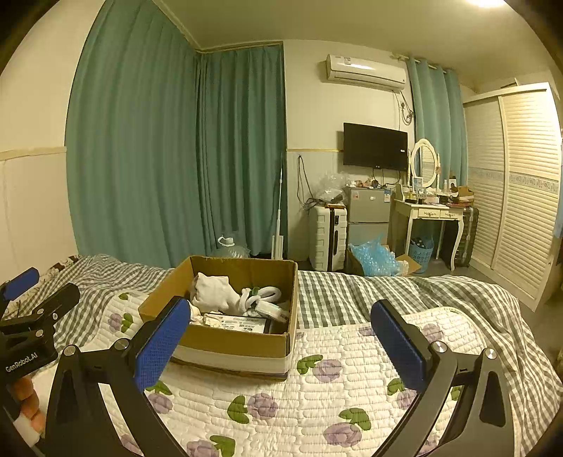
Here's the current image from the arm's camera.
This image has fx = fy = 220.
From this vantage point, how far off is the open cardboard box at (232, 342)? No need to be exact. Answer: About 24 centimetres.
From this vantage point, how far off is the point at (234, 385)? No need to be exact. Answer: About 26 centimetres.
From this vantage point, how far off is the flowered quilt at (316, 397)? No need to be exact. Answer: About 24 centimetres.
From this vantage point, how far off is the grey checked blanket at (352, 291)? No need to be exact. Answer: About 48 centimetres.
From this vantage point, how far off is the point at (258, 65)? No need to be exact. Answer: About 180 centimetres.
